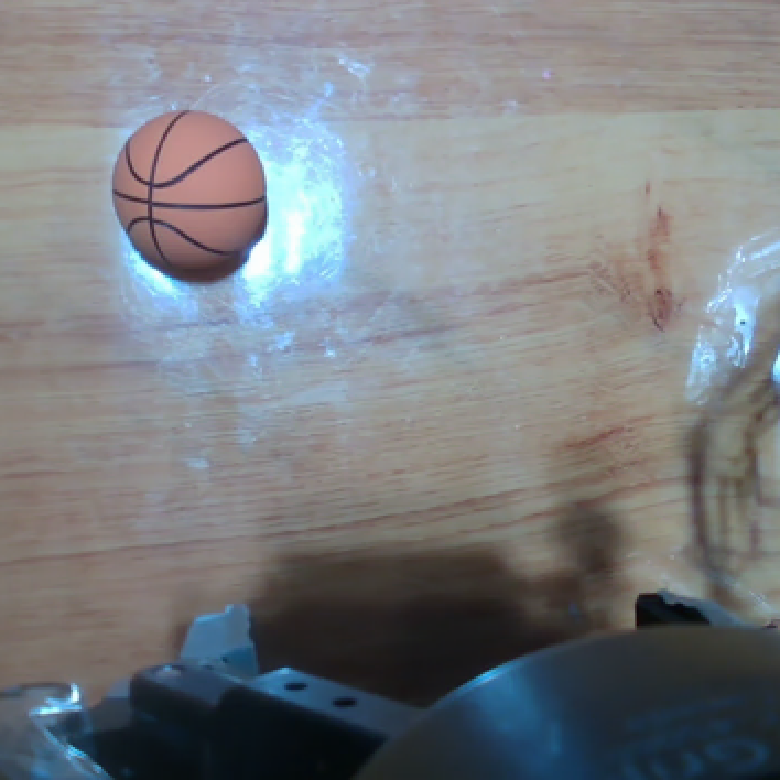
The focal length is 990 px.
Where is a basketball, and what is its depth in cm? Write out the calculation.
Position in the image: (190, 175)
Edges: (189, 111), (189, 272)
Apparent size = 272 - 111 = 161 px
Real size ≈ 6.0 cm
Distance from the camera = focal length * real size / apparent size = 990 * 6.0 / 161 = 36.9 cm
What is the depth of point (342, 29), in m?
0.421
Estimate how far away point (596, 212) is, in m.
0.423
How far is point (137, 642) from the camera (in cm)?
42.9
